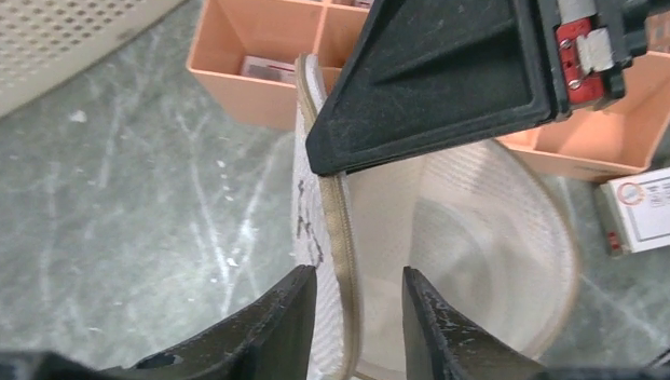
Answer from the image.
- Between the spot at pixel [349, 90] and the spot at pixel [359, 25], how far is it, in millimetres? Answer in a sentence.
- The estimated distance from the spot at pixel [349, 90] to the spot at pixel [359, 25] is 202 millimetres.
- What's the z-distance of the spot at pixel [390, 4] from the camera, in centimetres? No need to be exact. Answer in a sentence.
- From where the picture was taken, the spot at pixel [390, 4] is about 14 centimetres away.
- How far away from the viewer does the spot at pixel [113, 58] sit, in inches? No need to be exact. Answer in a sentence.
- The spot at pixel [113, 58] is at a depth of 17 inches.
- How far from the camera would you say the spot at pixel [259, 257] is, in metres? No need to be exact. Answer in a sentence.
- Measured from the camera, the spot at pixel [259, 257] is 0.38 metres away.
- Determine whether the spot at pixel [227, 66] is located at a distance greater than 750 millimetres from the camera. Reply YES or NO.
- NO
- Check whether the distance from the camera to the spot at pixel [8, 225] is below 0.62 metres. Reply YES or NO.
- YES
